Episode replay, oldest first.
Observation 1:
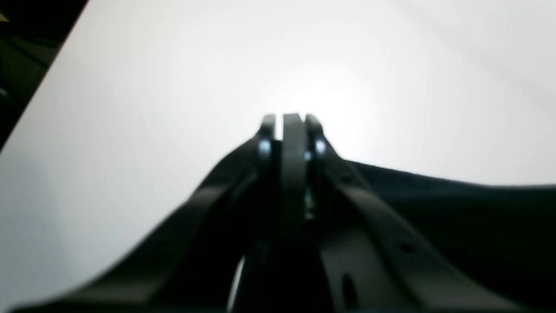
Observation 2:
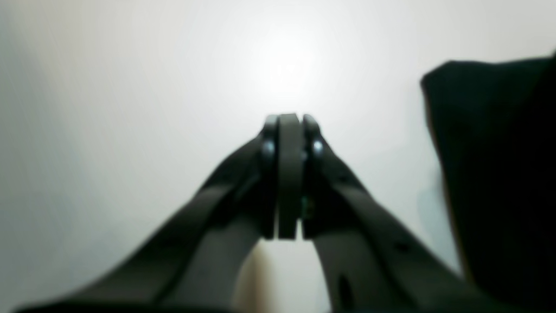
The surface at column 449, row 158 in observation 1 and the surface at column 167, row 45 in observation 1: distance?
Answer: 28.8 cm
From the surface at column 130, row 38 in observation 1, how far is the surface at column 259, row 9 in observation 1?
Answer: 14.1 cm
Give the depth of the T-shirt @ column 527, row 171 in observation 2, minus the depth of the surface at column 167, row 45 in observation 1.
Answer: -11.5 cm
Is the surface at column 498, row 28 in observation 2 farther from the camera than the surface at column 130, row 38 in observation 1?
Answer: Nope
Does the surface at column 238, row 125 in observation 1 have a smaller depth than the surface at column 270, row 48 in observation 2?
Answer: Nope
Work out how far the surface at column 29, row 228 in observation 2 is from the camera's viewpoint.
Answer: 19.0 cm
